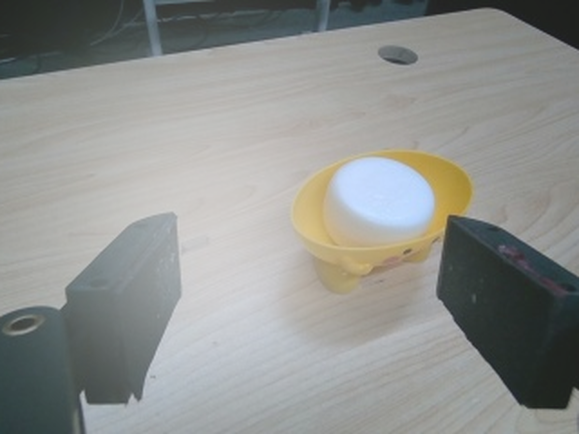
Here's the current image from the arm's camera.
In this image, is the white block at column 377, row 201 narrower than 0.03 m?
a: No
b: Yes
a
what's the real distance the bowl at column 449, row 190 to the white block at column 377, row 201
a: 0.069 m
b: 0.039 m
a
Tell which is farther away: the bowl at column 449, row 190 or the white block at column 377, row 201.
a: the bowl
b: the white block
a
